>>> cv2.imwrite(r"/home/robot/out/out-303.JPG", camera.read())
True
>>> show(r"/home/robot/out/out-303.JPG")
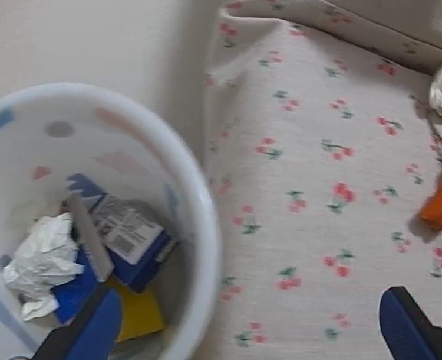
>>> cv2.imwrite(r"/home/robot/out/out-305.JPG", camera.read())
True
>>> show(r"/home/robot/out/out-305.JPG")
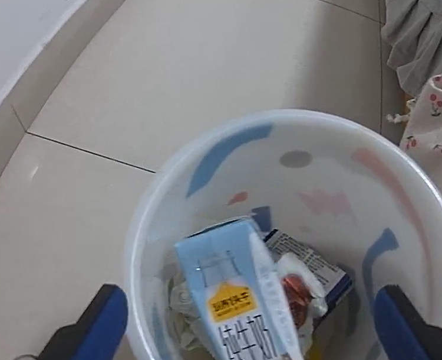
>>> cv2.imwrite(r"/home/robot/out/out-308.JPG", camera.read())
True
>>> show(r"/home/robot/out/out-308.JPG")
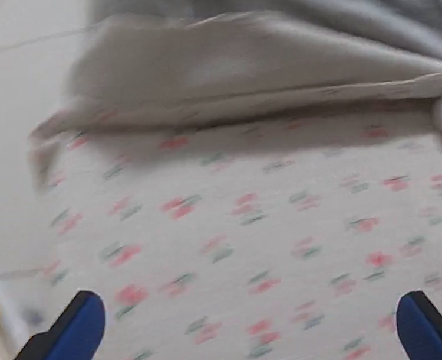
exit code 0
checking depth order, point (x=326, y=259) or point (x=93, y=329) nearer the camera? Point (x=93, y=329).
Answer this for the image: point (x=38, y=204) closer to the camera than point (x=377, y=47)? No.
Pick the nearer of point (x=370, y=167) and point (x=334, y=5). Point (x=334, y=5).
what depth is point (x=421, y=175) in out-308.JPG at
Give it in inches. 9.4 inches.
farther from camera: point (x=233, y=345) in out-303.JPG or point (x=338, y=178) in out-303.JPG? Point (x=338, y=178) in out-303.JPG.
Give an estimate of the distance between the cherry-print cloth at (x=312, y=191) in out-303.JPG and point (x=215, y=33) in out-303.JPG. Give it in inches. 5.6 inches.
